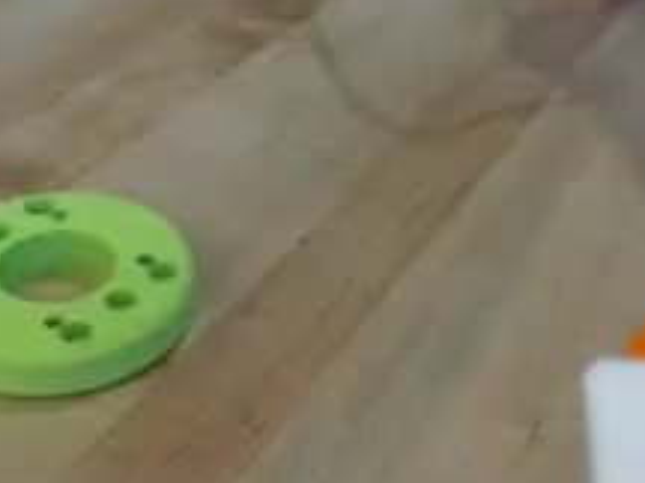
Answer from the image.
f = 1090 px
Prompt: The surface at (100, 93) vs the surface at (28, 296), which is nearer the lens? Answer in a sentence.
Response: The surface at (100, 93) and the surface at (28, 296) differ in depth, and the closer of them is the surface at (28, 296).

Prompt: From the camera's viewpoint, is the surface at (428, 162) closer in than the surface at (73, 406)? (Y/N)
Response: N

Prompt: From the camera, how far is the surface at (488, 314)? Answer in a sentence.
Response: In this image, the depth of the surface at (488, 314) is roughly 407 mm.

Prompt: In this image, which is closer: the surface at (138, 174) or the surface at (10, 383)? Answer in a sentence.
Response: Comparing the surface at (138, 174) with the surface at (10, 383), the nearer to the camera is the surface at (10, 383).

